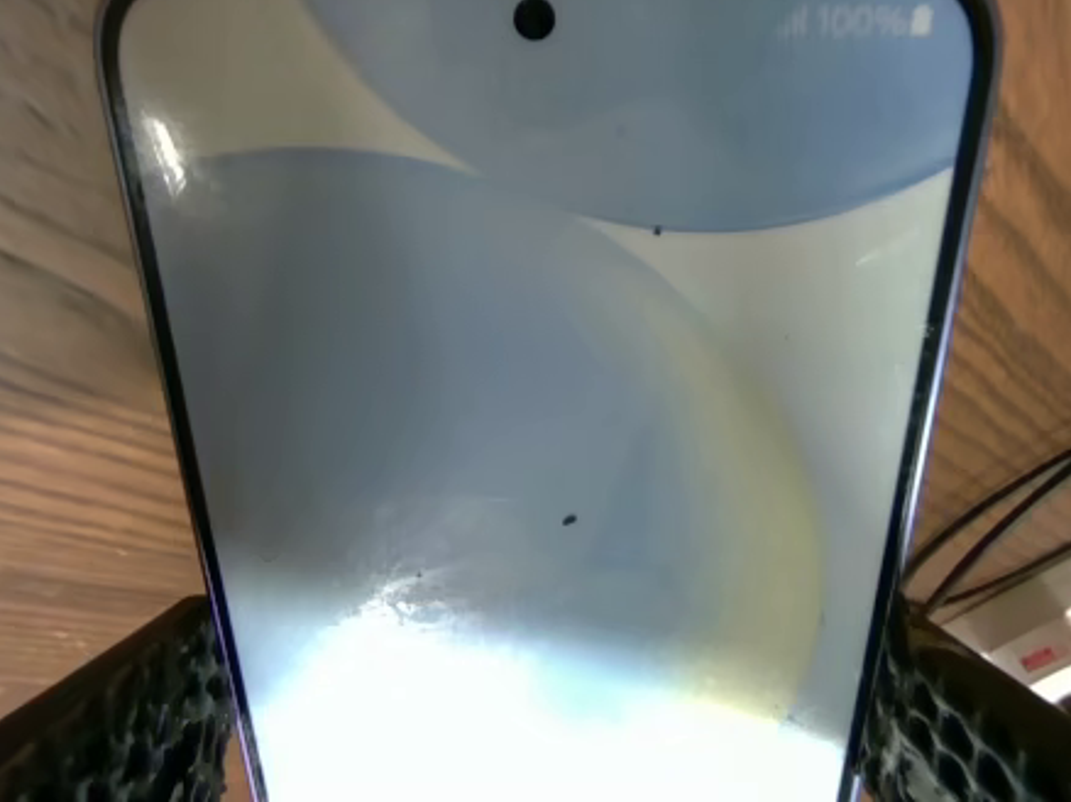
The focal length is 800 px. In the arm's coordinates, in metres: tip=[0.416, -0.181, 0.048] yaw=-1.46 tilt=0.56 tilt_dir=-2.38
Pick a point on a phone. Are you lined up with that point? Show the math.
Phone: at (548, 189)
Spot straight below the gripper: (556, 644)
Error right in the picture ~ 0.007 m
Error up in the picture ~ 0.051 m
Picture right, in the arm's axes = (cos(yaw), sin(yaw)) = (cos(-1.46), sin(-1.46)) = (0.111, -0.994)
Picture up, in the arm's axes = (-sin(yaw), cos(yaw)) = (0.994, 0.111)
Move = error right * picture right + error up * picture up = 0.007 * (0.111, -0.994) + 0.051 * (0.994, 0.111) = (0.051, -0.001) m
Target = tip + move = (0.416, -0.181) + (0.051, -0.001) = (0.467, -0.182) m
Length of the move = sqrt(0.051**2 + (-0.001)**2) = 0.051 m
Lined up (within 0.02 m)? 0.051 >= 0.02, so no
